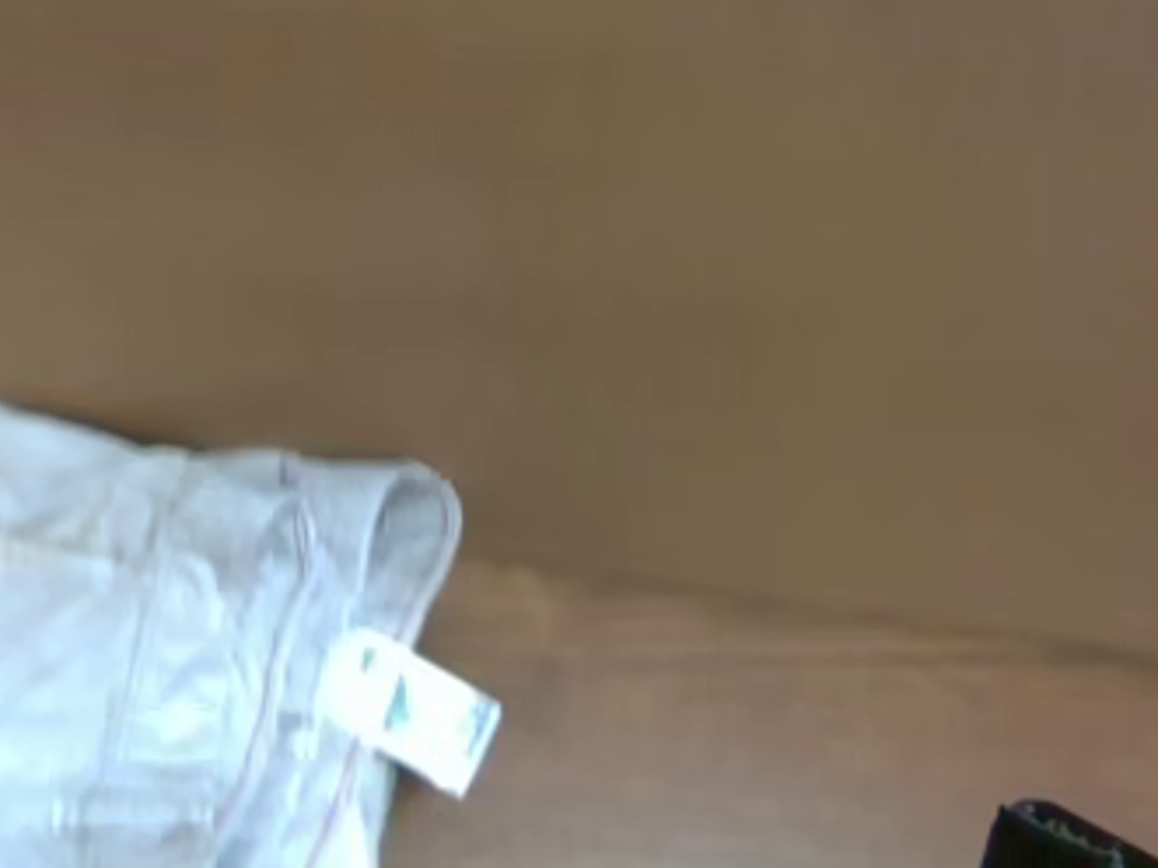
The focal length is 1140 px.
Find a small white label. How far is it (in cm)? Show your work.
Location: (407, 705)
Opposite edges: (330, 662), (483, 753)
Span in the image = sqrt((483 - 330)^2 + (753 - 662)^2) = 178 px
Real span ≈ 6.9 cm
Distance from the camera = focal length * real span / span in the image = 1140 * 6.9 / 178 = 44.2 cm
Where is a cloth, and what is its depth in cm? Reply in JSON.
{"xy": [40, 600], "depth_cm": 43.8}
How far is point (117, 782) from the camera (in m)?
0.41
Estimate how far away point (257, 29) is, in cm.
29.1
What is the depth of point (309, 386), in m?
0.44
